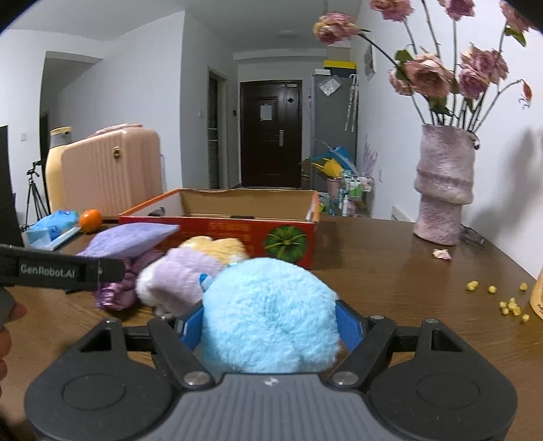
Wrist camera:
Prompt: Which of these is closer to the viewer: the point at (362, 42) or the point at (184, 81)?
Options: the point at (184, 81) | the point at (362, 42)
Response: the point at (362, 42)

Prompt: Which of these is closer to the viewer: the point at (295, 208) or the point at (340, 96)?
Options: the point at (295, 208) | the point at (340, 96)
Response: the point at (295, 208)

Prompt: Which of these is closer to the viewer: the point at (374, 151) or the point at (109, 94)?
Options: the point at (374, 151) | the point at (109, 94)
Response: the point at (374, 151)

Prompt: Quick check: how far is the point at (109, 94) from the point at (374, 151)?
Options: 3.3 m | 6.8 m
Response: 3.3 m

